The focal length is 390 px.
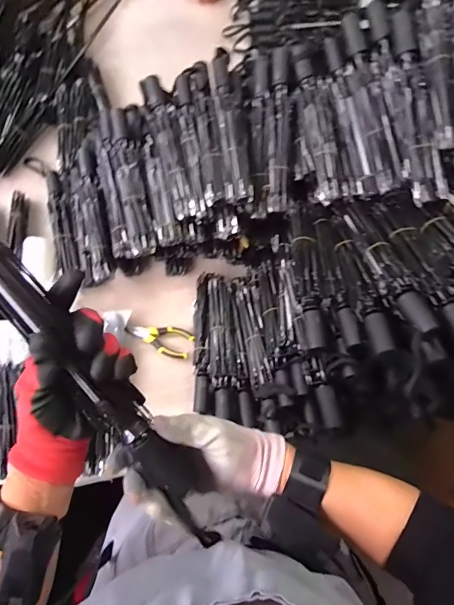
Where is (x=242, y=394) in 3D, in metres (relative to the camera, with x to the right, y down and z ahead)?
(0.028, 0.164, 0.698)

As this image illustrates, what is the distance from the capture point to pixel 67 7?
988mm

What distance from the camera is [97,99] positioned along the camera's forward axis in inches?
36.76

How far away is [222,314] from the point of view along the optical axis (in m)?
0.726

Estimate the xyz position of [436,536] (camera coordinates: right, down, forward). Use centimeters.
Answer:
(18.0, 20.2, 33.8)

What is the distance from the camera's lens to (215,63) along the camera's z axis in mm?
703

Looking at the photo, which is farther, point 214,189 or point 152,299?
point 152,299

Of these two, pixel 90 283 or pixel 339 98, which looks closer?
pixel 339 98

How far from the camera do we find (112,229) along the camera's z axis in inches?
28.95

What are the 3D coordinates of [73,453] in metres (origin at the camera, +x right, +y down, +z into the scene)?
(-0.135, 0.132, 0.343)

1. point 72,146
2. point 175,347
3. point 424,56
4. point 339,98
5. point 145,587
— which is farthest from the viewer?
point 72,146

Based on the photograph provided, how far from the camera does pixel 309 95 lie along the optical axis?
652mm

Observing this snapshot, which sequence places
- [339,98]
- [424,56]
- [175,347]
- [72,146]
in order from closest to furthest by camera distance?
[424,56]
[339,98]
[175,347]
[72,146]

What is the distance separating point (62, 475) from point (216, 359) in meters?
0.381

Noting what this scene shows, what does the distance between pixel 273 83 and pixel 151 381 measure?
0.585 meters

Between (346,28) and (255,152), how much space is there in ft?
0.752

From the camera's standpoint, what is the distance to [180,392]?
768mm

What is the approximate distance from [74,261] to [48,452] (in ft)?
1.812

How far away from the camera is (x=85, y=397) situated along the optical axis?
1.052ft

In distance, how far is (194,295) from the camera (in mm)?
832

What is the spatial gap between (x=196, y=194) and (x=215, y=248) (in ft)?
0.371

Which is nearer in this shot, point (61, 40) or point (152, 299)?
point (152, 299)

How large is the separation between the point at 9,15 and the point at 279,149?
2.597 feet
